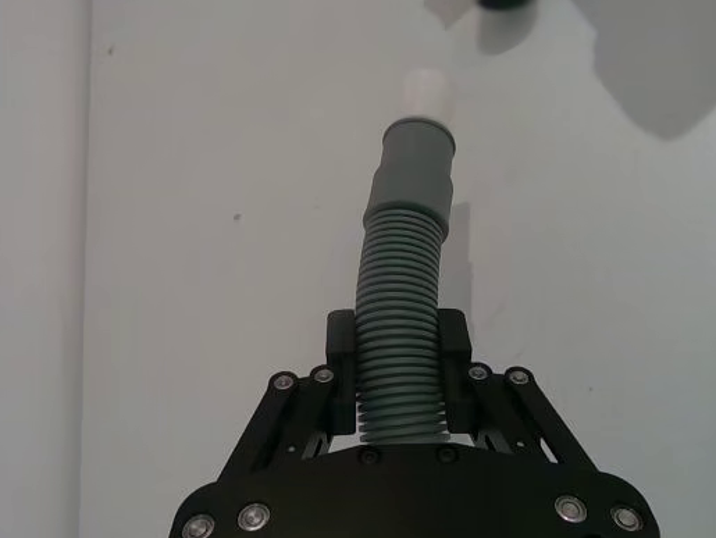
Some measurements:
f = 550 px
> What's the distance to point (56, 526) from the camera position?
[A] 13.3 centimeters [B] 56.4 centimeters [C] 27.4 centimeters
C
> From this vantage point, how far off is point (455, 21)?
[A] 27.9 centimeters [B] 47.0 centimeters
A
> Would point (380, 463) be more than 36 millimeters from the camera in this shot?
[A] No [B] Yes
B
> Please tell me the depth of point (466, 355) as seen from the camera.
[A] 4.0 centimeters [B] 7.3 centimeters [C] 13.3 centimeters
C
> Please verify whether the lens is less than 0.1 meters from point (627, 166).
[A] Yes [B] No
B
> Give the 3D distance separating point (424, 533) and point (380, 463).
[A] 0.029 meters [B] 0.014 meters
B
